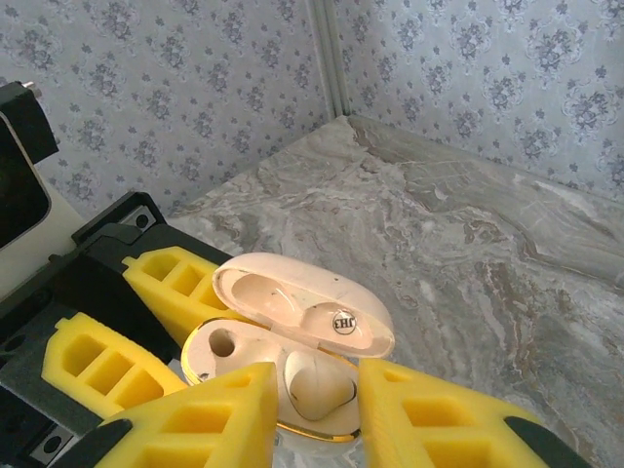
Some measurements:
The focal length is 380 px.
Question: Could you estimate how far the socket seen at column 222, row 341 is from the camera (mm)?
Answer: 105 millimetres

Question: Looking at this photo, would you say the spot at pixel column 110, row 408 is nearer to the camera than the spot at pixel column 254, row 144? Write 1 for yes and 0 for no.
Answer: 1

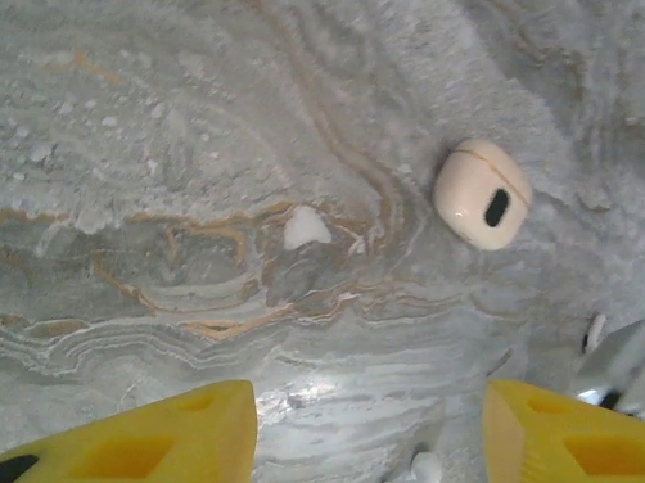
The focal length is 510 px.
Question: Could you estimate how far the stemmed earbud seen at column 414, row 473 is from the camera (mm)?
Answer: 257 millimetres

Question: Looking at this photo, would you say the spot at pixel column 494, row 294 is nearer to the camera than the spot at pixel column 639, row 202? Write 1 for yes and 0 for no.
Answer: 1

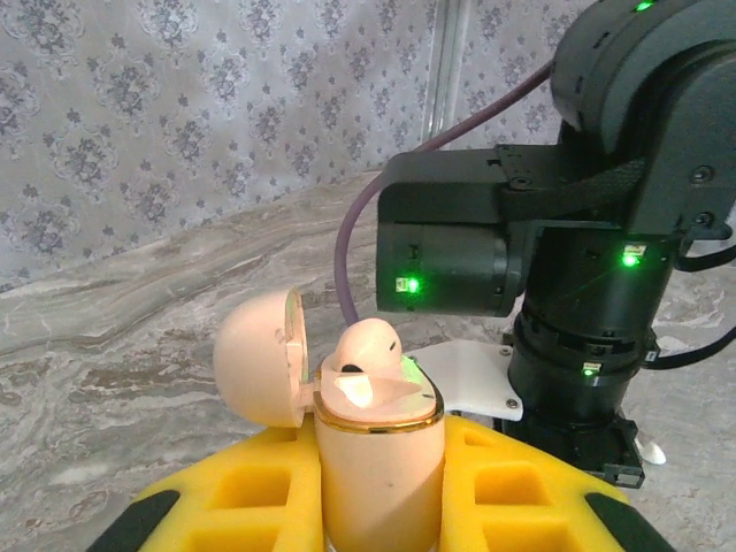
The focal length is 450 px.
Question: Could you estimate how far the spot at pixel column 518, row 146 is from the camera (mm)?
Answer: 181 millimetres

Question: Looking at this photo, would you say the spot at pixel column 299, row 176 is nearer to the camera than the pale seated earbud seen at column 366, row 345? Write 1 for yes and 0 for no.
Answer: 0

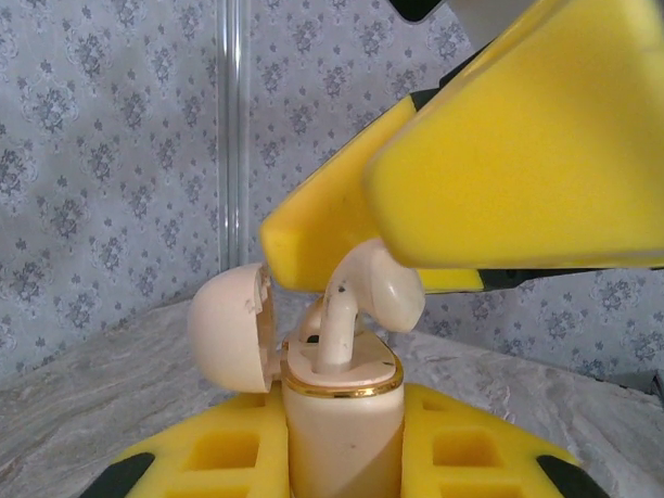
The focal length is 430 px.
Question: Could you estimate how far the charging case seen at column 344, row 423 is from the camera (mm)?
Answer: 68 millimetres

Question: Looking at this photo, would you say the spot at pixel column 34, row 405 is nearer to the camera than the earbud seen at column 370, row 298? Write 1 for yes and 0 for no.
Answer: 0

